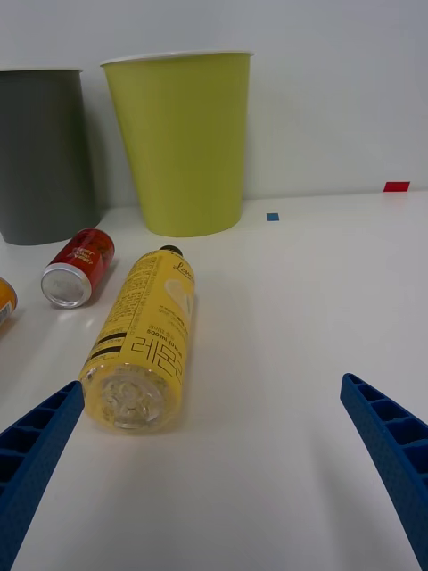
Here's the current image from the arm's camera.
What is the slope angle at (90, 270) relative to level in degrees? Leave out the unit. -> 71
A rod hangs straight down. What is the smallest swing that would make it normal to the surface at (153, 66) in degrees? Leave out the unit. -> 83
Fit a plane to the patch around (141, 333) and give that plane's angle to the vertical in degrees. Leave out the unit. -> 74
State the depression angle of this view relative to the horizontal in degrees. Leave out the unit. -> 30
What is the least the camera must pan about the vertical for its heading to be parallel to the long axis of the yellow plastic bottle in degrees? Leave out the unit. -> 7
